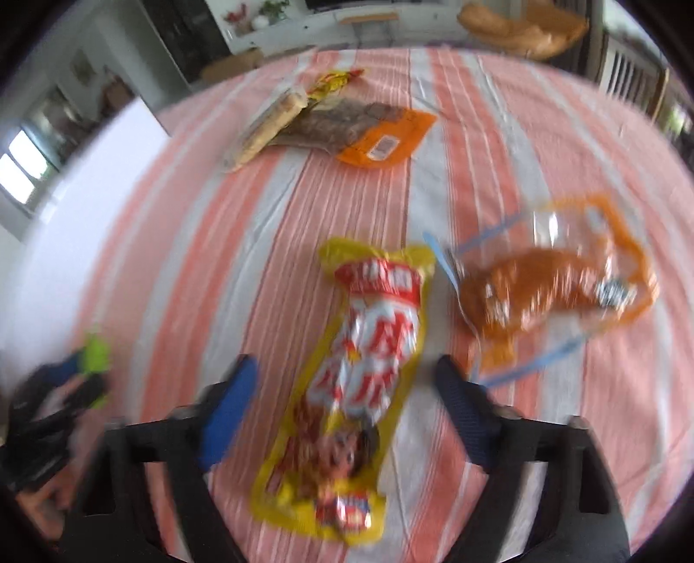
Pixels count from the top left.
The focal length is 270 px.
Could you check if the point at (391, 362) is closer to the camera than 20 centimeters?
Yes.
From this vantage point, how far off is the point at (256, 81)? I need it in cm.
33.1
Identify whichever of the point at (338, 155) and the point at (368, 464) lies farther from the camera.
point at (338, 155)
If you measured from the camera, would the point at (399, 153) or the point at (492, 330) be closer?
point at (492, 330)
